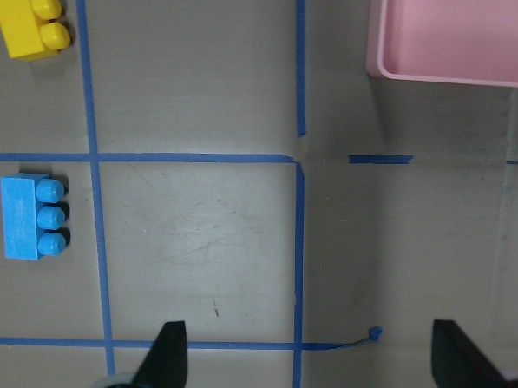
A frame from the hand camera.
- If this photo were flipped upside down, would the yellow block at (31, 36) appear above the blue block at (29, 194)?
- no
- Which side of the photo is the yellow block at (31, 36) on, right or left?
- left
